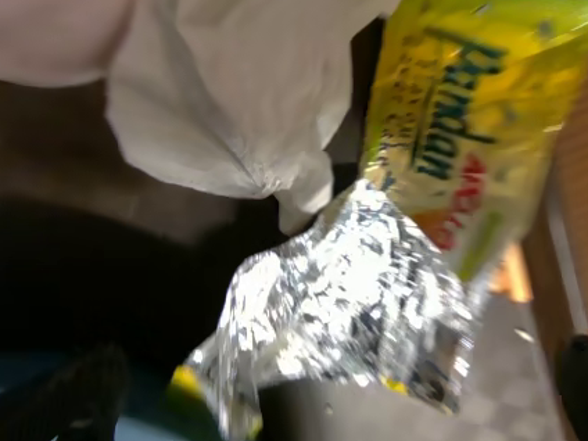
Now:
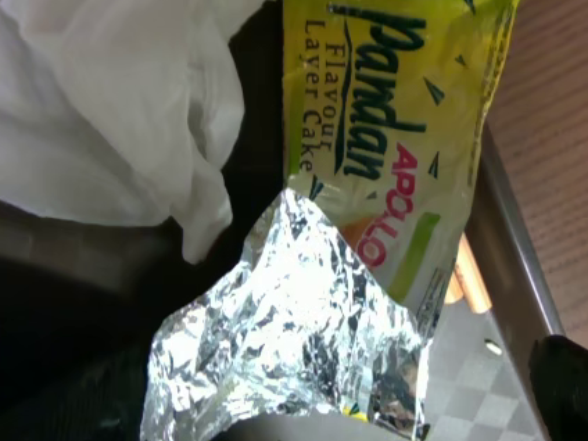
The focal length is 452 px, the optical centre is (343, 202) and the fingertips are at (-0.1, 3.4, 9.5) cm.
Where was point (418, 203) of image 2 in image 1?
[483, 203]
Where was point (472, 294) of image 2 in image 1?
[515, 286]
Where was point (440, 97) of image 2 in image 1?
[512, 117]
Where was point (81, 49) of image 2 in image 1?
[227, 43]
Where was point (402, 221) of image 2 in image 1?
[470, 216]
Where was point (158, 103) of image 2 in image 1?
[286, 95]
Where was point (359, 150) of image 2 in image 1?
[433, 153]
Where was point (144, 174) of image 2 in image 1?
[262, 153]
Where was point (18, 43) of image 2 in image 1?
[172, 35]
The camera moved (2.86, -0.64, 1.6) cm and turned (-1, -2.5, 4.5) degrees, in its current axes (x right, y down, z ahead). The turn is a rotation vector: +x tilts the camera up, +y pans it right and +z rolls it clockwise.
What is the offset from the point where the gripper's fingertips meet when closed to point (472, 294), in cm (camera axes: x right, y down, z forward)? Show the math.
Match in image 1: (515, 286)
Lens distortion: small
Corrected for the turn = (515, 286) rotated by (1, 2.5, -4.5) degrees = (543, 265)
Parallax in x = 543 - 472 = 71 px
Pixels from centre = 543 - 343 = 200 px
Depth = (focal length * move right - pixels from centre * move ahead) / parallax = (452 * 2.86 - 200 * 1.6) / 71 = (1292.72 - 320) / 71 = 972.72 / 71 = 13.7 cm
Right of the camera = (x - centre x) * depth / focal length = (472 - 343) * 13.7 / 452 = 3.9 cm
Down from the camera = (y - centre y) * depth / focal length = (294 - 202) * 13.7 / 452 = 2.8 cm
Offset = (right, down, depth) - fingertips = (3.9, 2.8, 13.7) - (-0.1, 3.4, 9.5) = (4.0, -0.6, 4.2) cm
Between the fingers? no
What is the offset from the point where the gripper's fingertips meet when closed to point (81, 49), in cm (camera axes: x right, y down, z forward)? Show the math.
Match in image 1: (227, 43)
Lens distortion: small
Corrected for the turn = (227, 43) rotated by (1, 2.5, -4.5) degrees = (235, 45)
Parallax in x = 235 - 81 = 154 px
Pixels from centre = 235 - 343 = -108 px
Depth = (focal length * move right - pixels from centre * move ahead) / parallax = (452 * 2.86 - (-108) * 1.6) / 154 = (1292.72 - (-172.8)) / 154 = 1465.52 / 154 = 9.5 cm
Right of the camera = (x - centre x) * depth / focal length = (81 - 343) * 9.5 / 452 = -5.5 cm
Down from the camera = (y - centre y) * depth / focal length = (49 - 202) * 9.5 / 452 = -3.2 cm
Offset = (right, down, depth) - fingertips = (-5.5, -3.2, 9.5) - (-0.1, 3.4, 9.5) = (-5.4, -6.6, 0.0) cm
Between the fingers? no
